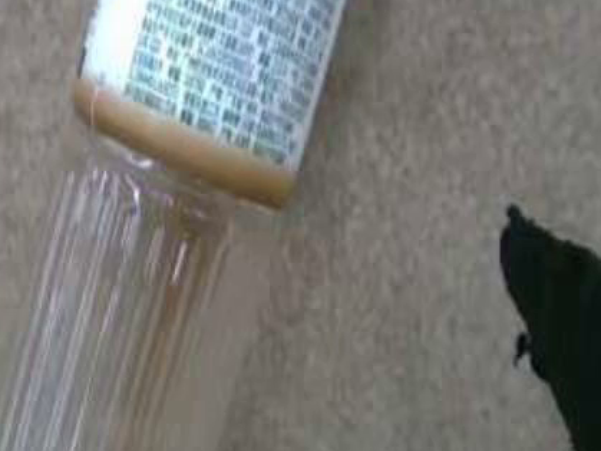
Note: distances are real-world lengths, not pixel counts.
Please compute the straight-line distance between point (210, 345) and point (484, 290). Roughly is fine. Write numbers in words. Answer: Six centimetres.
Is point (458, 196) farther from the camera than point (237, 56)? Answer: Yes.
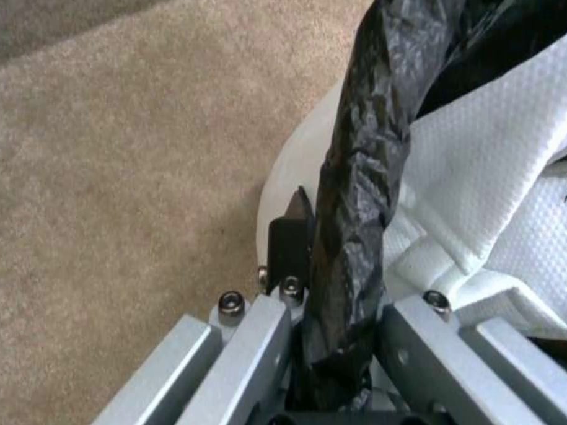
Please compute the straight-line distance between point (13, 250) and point (19, 153). Roughly is fine. Write numbers in words. Answer: Eight centimetres.
Is point (404, 335) farther from the camera than point (111, 306)? Answer: No.
